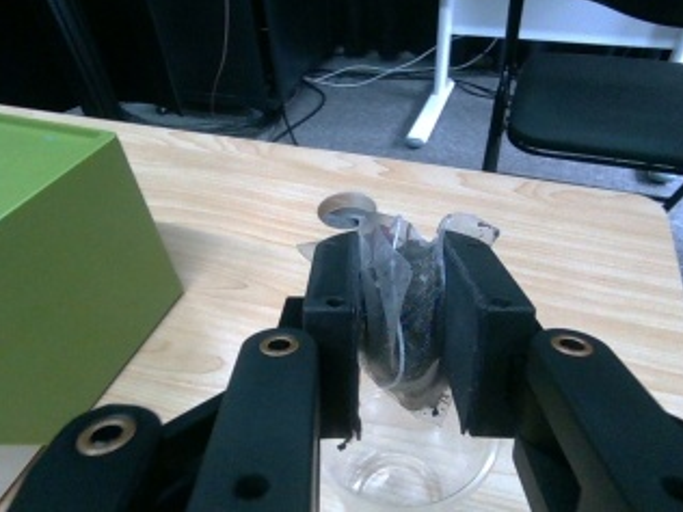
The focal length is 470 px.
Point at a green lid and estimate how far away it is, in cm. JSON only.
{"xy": [14, 264], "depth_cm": 20.9}
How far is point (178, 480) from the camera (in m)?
0.062
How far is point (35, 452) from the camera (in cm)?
24.8
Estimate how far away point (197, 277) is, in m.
0.348
